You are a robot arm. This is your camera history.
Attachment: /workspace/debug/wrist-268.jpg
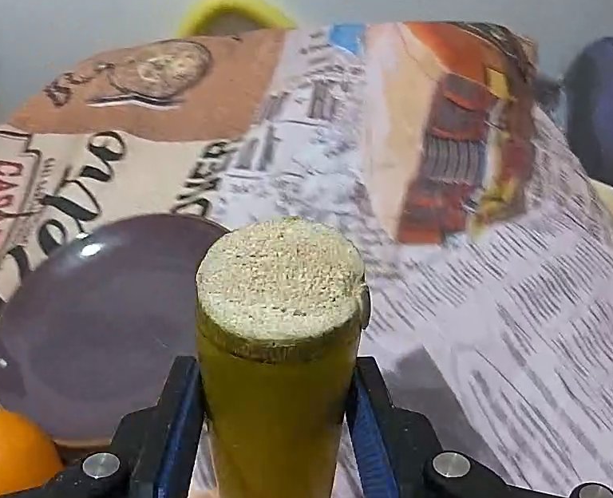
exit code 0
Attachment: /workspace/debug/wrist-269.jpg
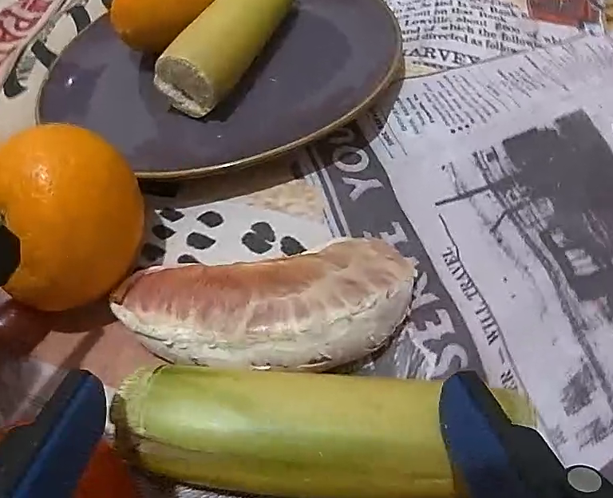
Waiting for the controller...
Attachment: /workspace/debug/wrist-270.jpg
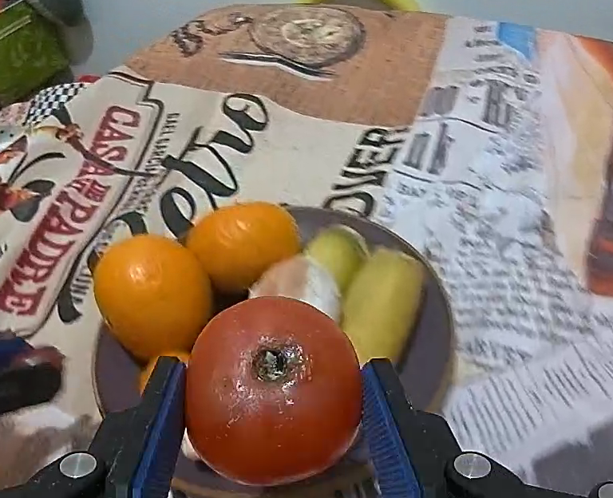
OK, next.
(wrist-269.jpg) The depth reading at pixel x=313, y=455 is 4.4 in.
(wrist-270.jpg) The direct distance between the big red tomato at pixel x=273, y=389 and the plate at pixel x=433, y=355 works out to 6.0 in.
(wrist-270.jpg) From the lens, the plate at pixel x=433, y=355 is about 9.3 in away.
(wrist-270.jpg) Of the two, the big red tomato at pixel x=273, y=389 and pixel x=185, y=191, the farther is pixel x=185, y=191.
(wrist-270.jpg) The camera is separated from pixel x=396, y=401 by 3.9 in.
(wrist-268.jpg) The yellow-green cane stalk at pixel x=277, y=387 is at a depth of 3.6 in.
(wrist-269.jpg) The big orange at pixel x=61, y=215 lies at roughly 5.6 in from the camera.
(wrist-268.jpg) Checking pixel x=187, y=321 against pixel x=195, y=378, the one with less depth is pixel x=195, y=378.
